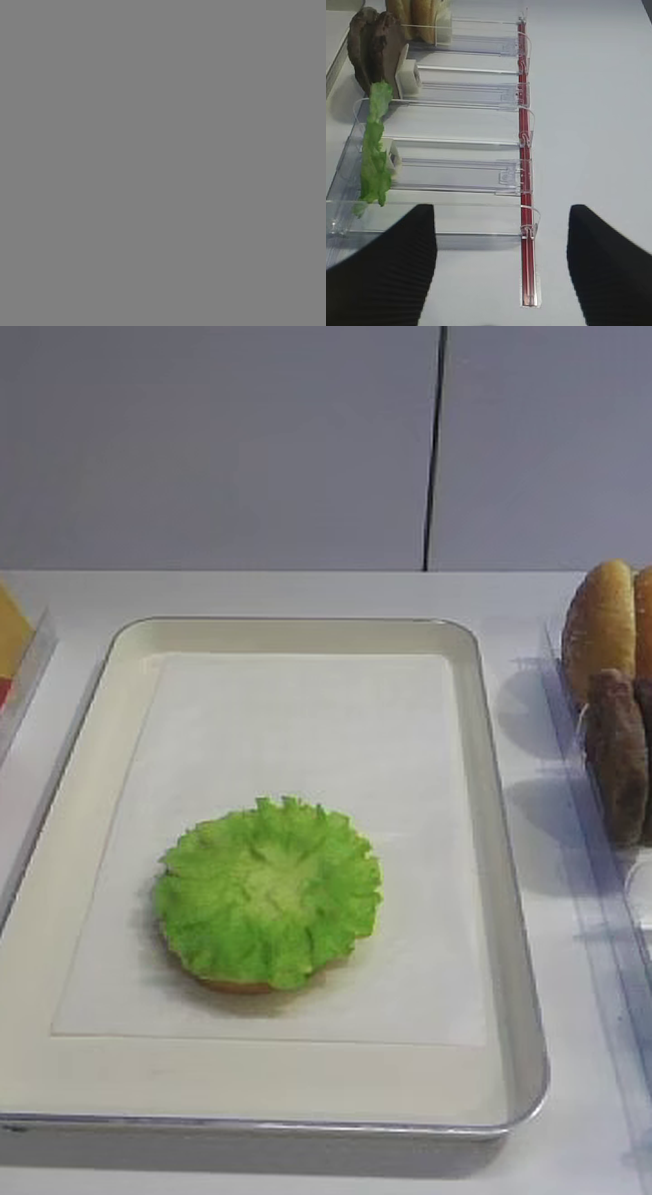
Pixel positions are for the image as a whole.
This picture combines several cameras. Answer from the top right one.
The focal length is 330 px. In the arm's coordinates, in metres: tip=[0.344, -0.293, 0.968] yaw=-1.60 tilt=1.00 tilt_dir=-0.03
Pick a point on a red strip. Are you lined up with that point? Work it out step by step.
Red strip: at (522, 136)
Where the gripper would land, going straight down: (499, 311)
Error right in the picture ≈ 0.025 m
Error up in the picture ≈ 0.178 m
Picture right, in the arm's axes = (cos(yaw), sin(yaw)) = (cos(-1.60), sin(-1.60)) = (-0.029, -1.000)
Picture up, in the arm's axes = (-sin(yaw), cos(yaw)) = (1.000, -0.029)
Move = error right × picture right + error up × picture up = 0.025 × (-0.029, -1.000) + 0.178 × (1.000, -0.029) = (0.177, -0.030) m
Goal = tip + move = (0.344, -0.293) + (0.177, -0.030) = (0.521, -0.323) m
Distance to move = √(0.177² + (-0.030)²) = 0.180 m
Lined up (within 0.02 m)? 0.180 ≥ 0.02, so no
